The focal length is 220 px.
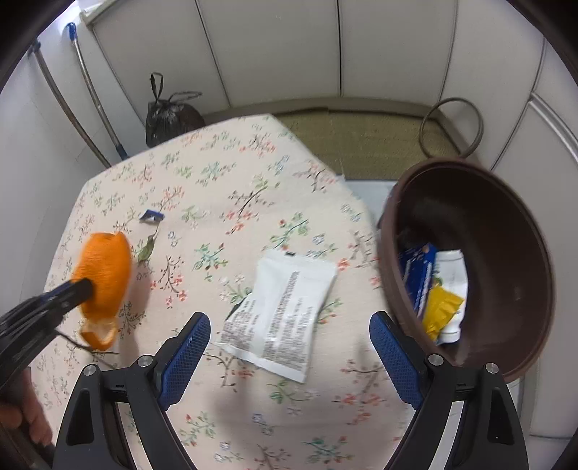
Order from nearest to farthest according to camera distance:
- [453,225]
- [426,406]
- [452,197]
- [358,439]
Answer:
[426,406] → [358,439] → [452,197] → [453,225]

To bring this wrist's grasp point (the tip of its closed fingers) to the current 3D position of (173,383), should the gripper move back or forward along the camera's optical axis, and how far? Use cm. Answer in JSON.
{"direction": "back", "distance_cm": 6.4}

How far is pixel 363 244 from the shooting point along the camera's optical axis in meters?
0.199

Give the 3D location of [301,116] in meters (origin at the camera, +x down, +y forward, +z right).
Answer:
(-0.506, 0.707, 0.042)

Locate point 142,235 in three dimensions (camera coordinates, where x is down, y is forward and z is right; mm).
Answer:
(-24, 238, -188)

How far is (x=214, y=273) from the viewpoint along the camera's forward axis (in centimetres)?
20.5

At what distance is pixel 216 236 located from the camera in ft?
0.733

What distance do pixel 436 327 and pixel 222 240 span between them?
31.5 cm

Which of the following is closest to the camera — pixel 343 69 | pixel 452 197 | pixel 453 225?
pixel 452 197

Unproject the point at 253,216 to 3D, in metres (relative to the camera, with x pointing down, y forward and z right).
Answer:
(-0.039, 0.229, -0.039)

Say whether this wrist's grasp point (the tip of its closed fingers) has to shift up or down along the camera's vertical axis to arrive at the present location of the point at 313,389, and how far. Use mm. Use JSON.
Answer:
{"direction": "down", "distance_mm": 70}

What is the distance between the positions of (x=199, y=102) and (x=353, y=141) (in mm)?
563

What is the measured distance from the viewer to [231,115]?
0.693 metres

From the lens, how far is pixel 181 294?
20.0 centimetres

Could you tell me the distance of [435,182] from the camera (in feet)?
0.712

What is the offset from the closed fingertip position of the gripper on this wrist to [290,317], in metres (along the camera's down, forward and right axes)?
(0.011, 0.033, -0.001)

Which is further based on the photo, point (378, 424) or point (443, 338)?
point (443, 338)

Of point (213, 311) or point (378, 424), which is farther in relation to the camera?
point (213, 311)

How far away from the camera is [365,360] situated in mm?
155

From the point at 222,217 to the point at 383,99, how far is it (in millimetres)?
761

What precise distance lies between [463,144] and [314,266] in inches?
29.76

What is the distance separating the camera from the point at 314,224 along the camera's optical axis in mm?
215

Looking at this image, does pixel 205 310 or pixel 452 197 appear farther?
pixel 452 197

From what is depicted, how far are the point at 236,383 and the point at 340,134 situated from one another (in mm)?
723

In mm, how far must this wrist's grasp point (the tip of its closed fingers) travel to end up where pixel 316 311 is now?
39

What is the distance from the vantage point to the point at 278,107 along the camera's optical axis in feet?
2.217

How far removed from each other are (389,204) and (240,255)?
146 mm
